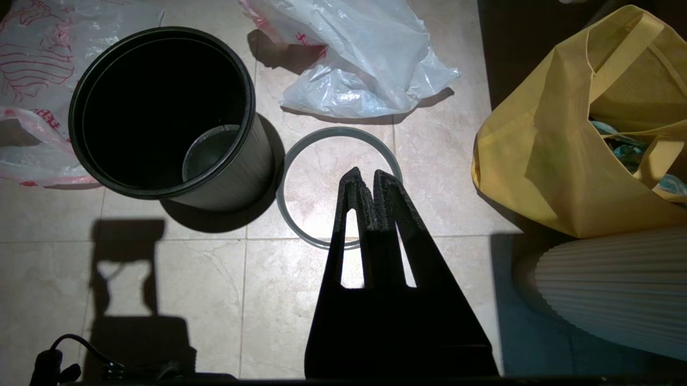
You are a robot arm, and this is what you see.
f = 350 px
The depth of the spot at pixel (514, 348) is 63.2 centimetres.
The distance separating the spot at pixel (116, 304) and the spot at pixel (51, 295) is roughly 13.1 centimetres.
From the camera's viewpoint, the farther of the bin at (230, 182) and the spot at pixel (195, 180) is the bin at (230, 182).
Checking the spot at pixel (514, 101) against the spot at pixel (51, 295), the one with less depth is the spot at pixel (514, 101).
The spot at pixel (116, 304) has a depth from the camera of 66.6 centimetres.
